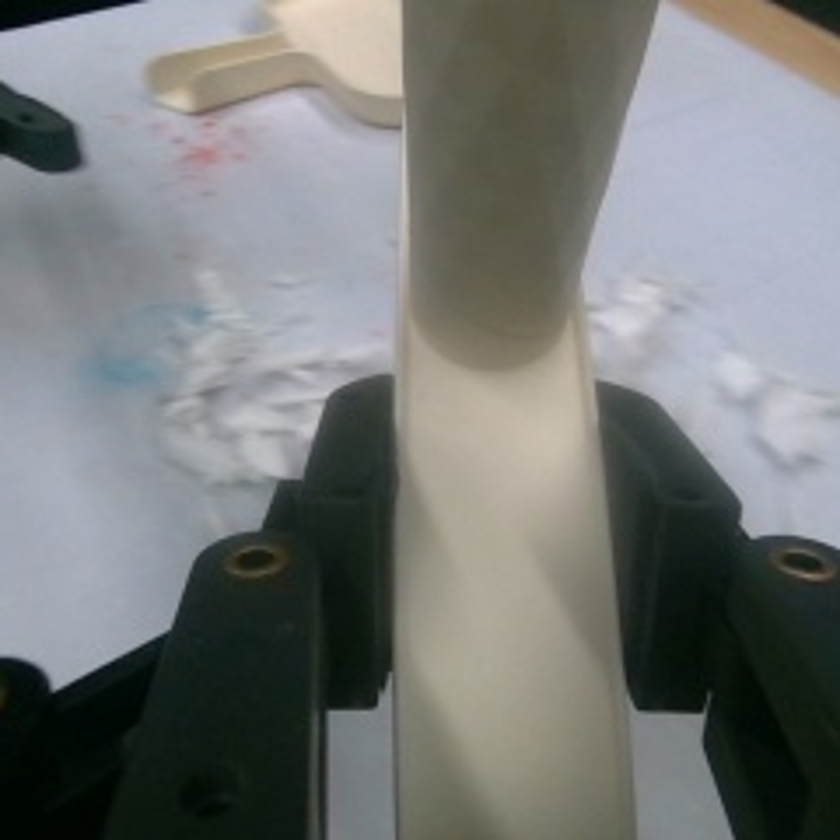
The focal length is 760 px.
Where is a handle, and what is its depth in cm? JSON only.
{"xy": [509, 435], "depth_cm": 9.4}
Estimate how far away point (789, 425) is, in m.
0.28
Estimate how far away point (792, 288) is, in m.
0.33
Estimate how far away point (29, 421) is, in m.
0.28
